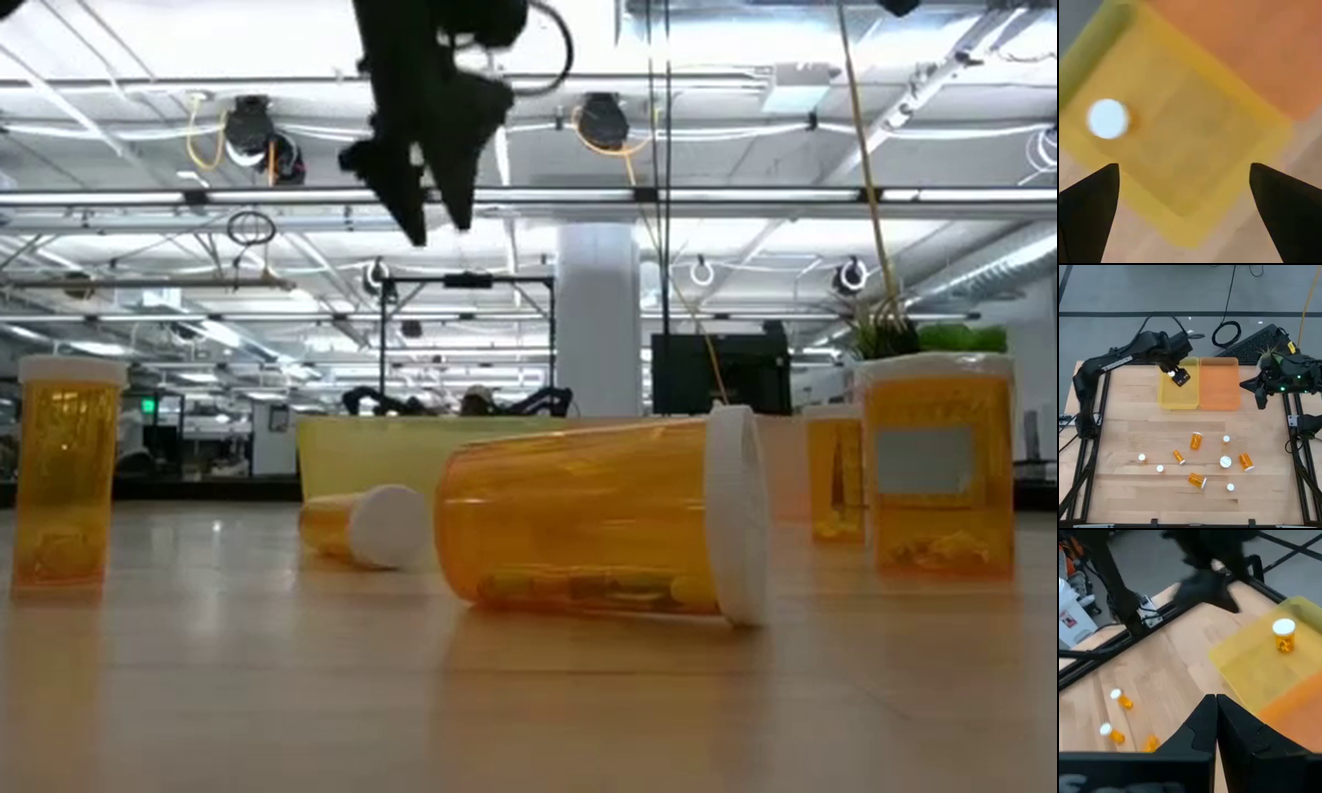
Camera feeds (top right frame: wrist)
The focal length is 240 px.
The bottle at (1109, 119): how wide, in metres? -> 0.047m
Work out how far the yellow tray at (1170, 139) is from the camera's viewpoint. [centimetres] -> 32.5cm
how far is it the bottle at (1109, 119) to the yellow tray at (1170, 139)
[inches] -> 3.8in
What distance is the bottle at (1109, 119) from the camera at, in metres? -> 0.262m
